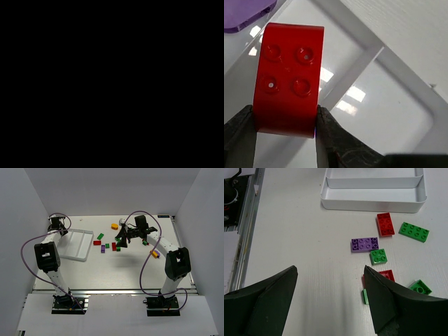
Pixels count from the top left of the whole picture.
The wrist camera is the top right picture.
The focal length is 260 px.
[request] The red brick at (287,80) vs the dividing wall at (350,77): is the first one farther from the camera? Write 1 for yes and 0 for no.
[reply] 0
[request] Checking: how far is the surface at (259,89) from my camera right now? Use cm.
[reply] Its depth is about 12.7 cm.
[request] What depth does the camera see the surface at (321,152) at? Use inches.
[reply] Depth: 4.3 in.
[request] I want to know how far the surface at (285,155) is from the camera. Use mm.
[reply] Depth: 226 mm.
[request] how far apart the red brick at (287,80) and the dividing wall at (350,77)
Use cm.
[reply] 10.6 cm or so.
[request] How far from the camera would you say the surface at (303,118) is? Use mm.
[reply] It's about 130 mm away.
